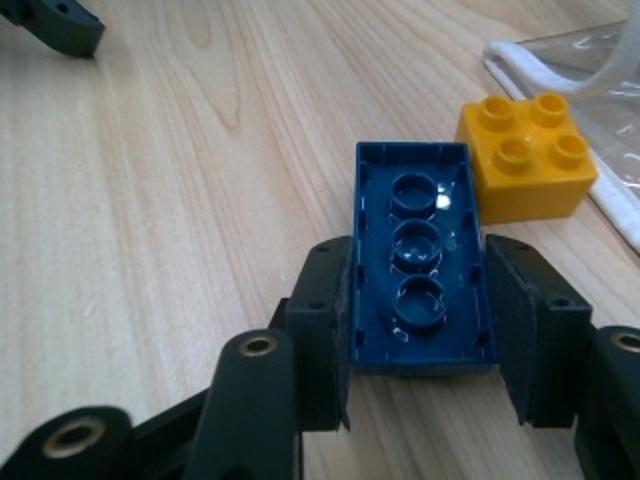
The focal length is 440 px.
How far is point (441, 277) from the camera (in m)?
0.093
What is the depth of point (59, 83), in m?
0.157
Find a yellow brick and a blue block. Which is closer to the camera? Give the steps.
Yellow brick: pixel (529, 151), depth ≈ 11.5 cm
Blue block: pixel (421, 305), depth ≈ 9.0 cm
Comparison: 9.0 < 11.5
Closer: blue block
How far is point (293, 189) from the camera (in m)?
0.135
